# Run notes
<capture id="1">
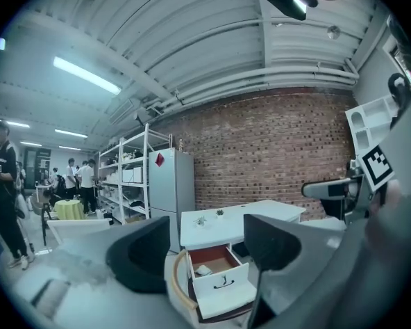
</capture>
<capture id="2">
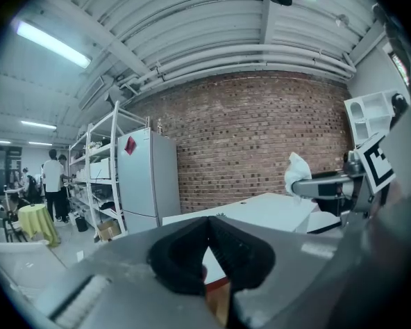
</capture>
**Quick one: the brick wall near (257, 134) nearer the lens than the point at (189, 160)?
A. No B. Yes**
B

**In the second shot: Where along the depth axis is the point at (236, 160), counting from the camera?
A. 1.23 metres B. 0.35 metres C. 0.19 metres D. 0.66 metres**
A

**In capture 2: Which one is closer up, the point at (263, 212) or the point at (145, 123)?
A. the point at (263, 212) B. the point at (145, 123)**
A

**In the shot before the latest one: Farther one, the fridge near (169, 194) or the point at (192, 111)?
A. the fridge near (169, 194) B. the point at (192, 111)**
B

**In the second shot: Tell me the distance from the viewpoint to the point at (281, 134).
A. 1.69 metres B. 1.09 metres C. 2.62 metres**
B

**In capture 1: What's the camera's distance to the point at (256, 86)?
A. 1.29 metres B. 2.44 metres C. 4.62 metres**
A

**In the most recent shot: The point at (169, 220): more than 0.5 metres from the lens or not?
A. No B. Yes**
B

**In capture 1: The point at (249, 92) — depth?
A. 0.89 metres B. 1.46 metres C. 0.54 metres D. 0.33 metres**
B

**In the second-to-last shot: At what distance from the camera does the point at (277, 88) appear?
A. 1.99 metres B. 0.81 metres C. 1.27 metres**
C

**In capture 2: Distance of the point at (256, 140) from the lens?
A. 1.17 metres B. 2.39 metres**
A

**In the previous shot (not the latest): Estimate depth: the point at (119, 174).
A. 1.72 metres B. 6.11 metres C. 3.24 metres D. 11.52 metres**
A

